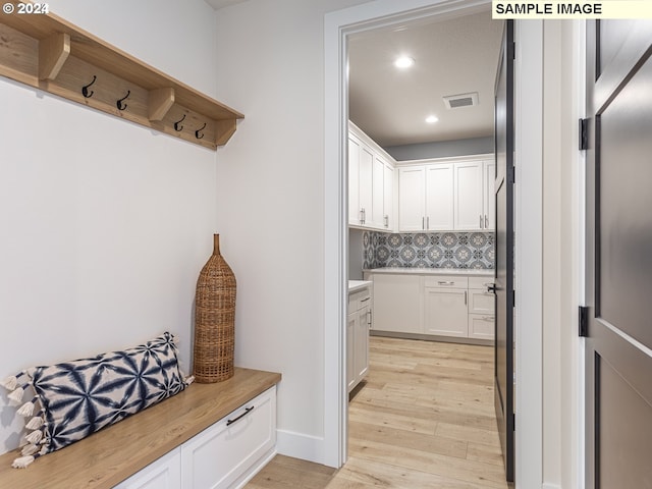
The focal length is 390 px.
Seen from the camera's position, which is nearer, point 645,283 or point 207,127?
point 645,283

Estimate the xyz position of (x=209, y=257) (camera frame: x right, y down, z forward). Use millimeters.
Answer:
(-700, 76, 2336)

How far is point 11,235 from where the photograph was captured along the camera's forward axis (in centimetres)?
138

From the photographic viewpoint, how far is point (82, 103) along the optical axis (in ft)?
5.28

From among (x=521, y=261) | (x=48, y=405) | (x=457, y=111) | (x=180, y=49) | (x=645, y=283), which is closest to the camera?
(x=645, y=283)

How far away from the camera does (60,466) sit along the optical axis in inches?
49.6

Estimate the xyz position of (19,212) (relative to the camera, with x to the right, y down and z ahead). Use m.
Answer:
(-1.10, -0.12, 1.40)

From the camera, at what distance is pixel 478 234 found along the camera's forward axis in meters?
5.36

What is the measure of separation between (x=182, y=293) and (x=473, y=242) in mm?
4320

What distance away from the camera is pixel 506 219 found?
1.89 meters

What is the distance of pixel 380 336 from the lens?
205 inches

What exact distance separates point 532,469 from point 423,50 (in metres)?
2.73

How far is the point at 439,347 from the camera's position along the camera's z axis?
4.62 metres

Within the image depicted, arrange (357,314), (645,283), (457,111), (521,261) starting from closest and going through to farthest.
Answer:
(645,283) < (521,261) < (357,314) < (457,111)

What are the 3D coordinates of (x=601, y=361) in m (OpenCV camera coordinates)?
(0.88, 0.37, 1.25)

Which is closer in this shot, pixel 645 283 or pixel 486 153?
pixel 645 283

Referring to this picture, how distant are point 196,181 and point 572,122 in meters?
1.84

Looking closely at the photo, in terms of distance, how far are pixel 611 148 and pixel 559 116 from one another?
0.62 m

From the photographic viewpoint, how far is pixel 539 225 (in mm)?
1702

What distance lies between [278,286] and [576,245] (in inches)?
56.6

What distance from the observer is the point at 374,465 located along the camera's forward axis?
6.82ft

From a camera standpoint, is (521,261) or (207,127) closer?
(521,261)

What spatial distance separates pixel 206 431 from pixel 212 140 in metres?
1.59
